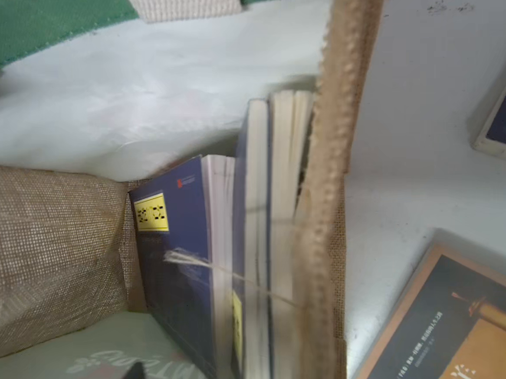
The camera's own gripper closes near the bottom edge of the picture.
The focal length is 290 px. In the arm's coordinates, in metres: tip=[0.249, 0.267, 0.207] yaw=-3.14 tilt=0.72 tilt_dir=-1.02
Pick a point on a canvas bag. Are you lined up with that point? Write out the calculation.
Canvas bag: at (18, 201)
Spot straight below the gripper: (312, 296)
Offset right in the image ≈ -0.187 m
Offset up in the image ≈ 0.071 m
Image right, in the arm's axes = (cos(yaw), sin(yaw)) = (cos(-3.14), sin(-3.14)) = (-1.000, -0.002)
Image up, in the arm's axes = (-sin(yaw), cos(yaw)) = (0.002, -1.000)
Move = offset right * image right + offset up * image up = -0.187 * (-1.000, -0.002) + 0.071 * (0.002, -1.000) = (0.187, -0.071) m
Goal = tip + move = (0.249, 0.267) + (0.187, -0.071) = (0.436, 0.196) m
Distance to move = sqrt(0.187^2 + (-0.071)^2) = 0.200 m
Lined up (within 0.02 m)? 0.200 >= 0.02, so no
